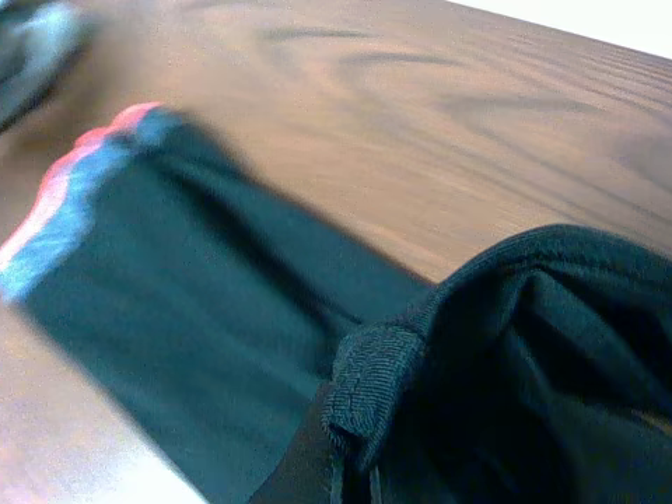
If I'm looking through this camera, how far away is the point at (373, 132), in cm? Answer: 37 cm.
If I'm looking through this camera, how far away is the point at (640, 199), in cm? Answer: 30 cm.
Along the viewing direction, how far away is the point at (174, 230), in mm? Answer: 344 mm.
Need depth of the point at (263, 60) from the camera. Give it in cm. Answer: 43 cm.
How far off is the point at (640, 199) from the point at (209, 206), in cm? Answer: 31 cm.
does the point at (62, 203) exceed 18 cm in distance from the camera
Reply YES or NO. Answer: YES.
